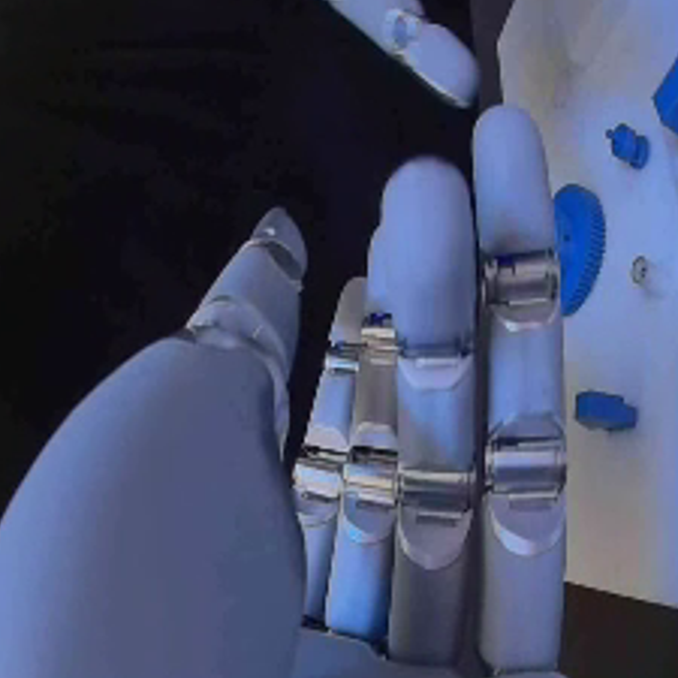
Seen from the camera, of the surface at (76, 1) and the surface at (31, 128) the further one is the surface at (76, 1).
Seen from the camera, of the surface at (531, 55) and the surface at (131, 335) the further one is the surface at (131, 335).
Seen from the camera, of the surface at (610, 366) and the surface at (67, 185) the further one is the surface at (67, 185).
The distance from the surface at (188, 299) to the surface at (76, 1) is 33.3 in.
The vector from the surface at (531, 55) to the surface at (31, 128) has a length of 37.8 in.
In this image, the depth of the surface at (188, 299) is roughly 24.8 in.
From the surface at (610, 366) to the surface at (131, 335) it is 25.4 in.
